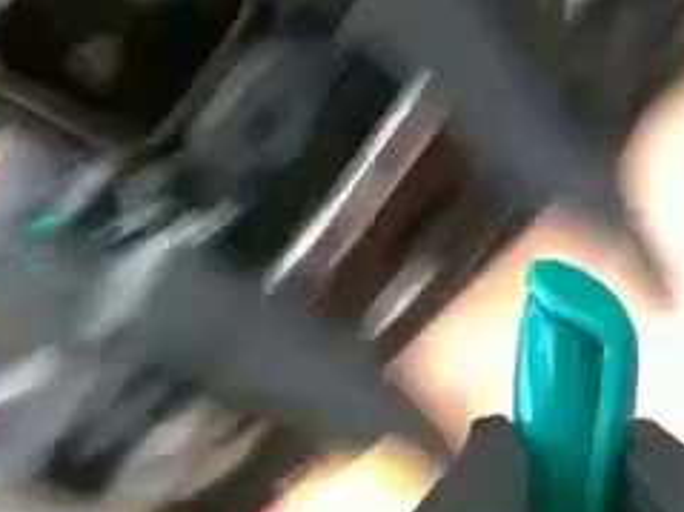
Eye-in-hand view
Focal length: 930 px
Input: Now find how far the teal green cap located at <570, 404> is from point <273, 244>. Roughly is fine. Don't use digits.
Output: eleven centimetres
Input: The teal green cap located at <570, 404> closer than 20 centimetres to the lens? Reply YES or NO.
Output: YES
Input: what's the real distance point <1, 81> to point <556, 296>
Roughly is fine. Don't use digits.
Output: twelve centimetres
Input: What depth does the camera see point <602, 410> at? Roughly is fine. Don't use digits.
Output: nine centimetres
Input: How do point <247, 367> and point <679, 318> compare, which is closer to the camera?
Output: point <247, 367>
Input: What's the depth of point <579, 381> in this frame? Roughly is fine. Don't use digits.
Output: nine centimetres
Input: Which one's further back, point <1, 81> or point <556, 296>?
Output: point <1, 81>
